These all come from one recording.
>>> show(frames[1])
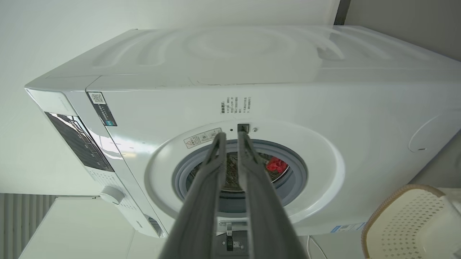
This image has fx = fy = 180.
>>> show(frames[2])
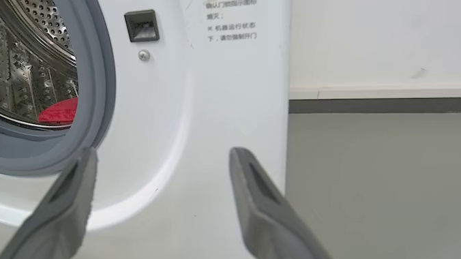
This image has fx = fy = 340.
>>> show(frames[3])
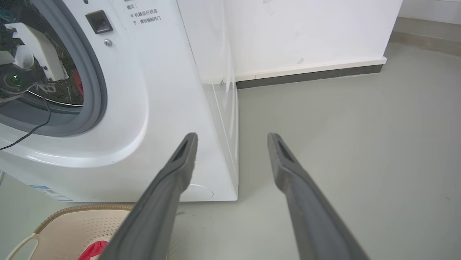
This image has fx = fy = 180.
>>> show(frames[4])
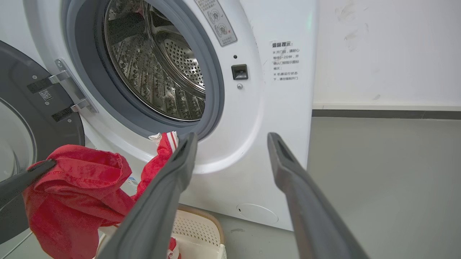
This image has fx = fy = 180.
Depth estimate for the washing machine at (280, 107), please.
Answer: roughly 0.251 m
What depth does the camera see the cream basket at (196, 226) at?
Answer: roughly 0.486 m
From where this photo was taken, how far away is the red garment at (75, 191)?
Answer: roughly 0.218 m
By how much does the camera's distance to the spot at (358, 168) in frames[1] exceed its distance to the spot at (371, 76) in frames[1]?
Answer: roughly 0.115 m
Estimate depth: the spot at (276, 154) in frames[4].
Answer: roughly 0.093 m
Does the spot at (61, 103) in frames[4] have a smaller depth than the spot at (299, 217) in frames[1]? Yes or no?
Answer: yes
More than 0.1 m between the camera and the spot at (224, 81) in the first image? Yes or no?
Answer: yes
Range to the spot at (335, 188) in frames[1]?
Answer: roughly 0.449 m
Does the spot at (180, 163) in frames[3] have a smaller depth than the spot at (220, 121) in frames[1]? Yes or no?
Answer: yes
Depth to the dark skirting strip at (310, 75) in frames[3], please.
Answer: roughly 0.838 m
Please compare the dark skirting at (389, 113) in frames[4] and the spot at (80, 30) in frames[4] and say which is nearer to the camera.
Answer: the spot at (80, 30) in frames[4]
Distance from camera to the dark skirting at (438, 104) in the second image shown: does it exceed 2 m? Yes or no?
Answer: no
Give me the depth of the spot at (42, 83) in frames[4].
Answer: roughly 0.357 m
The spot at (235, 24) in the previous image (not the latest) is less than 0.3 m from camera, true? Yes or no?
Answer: no
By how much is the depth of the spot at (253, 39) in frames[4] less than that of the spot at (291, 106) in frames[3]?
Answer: 0.545 m
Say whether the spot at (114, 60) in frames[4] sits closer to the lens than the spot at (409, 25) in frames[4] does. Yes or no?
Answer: yes
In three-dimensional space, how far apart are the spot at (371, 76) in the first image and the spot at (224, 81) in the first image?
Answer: roughly 0.238 m
